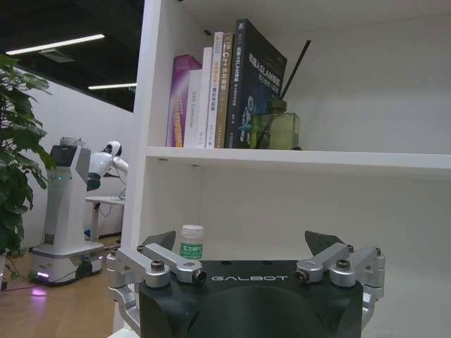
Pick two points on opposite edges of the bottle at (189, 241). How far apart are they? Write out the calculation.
True span ≈ 3.8 cm
Opposite edges: (181, 241), (202, 242)
Apparent span = √((202 - 181)² + (242 - 241)²) = 21 px
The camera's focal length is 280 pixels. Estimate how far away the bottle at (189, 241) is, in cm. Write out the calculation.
Distance from the camera = focal length × true span / apparent span = 280 × 3.8 / 21 = 50.7 cm
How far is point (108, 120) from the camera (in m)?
4.38
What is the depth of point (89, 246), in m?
2.76
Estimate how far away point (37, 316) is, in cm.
192.8
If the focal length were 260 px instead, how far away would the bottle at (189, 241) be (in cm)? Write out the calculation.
Distance from the camera = focal length × true span / apparent span = 260 × 3.8 / 21 = 47.0 cm
